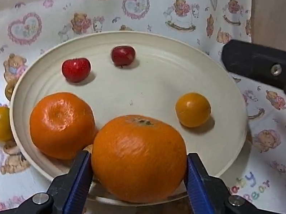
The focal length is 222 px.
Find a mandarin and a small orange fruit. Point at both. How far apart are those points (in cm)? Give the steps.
Mandarin: at (61, 124), depth ≈ 13.2 cm
Small orange fruit: at (193, 110), depth ≈ 16.8 cm
Offset in the image plane ≈ 9.1 cm
Depth offset = 16.8 - 13.2 = 3.6 cm
Straight-line distance = √(offset in the image plane² + depth offset²) = √(9.1² + 3.6²) = 9.8 cm
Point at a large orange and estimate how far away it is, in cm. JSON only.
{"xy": [139, 158], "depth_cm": 9.7}
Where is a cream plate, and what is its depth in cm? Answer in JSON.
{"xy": [155, 90], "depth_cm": 21.2}
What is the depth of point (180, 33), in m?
0.28
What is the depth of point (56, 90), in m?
0.20
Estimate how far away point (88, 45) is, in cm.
23.4
